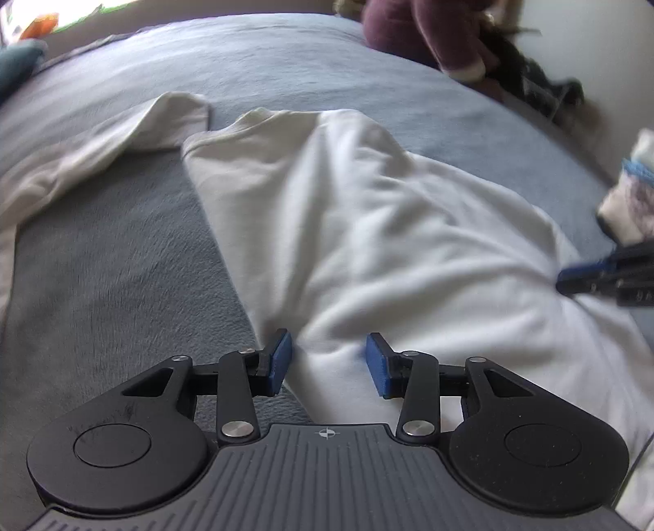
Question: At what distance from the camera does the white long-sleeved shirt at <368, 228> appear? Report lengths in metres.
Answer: 0.178

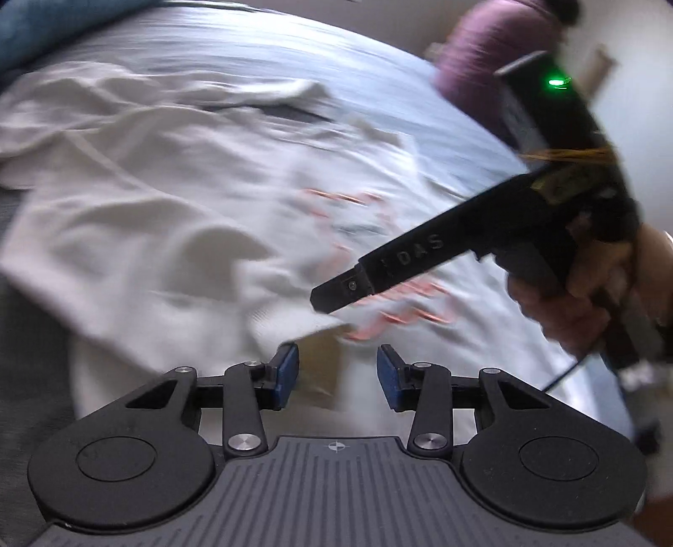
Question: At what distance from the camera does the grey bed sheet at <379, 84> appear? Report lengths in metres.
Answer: 0.662

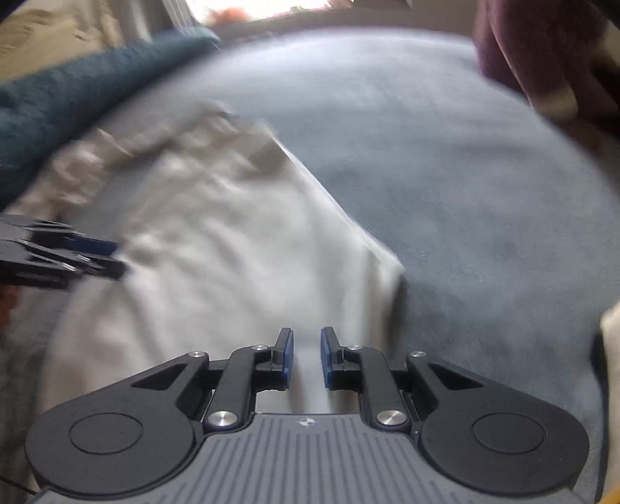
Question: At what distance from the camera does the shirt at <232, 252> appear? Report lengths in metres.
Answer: 0.233

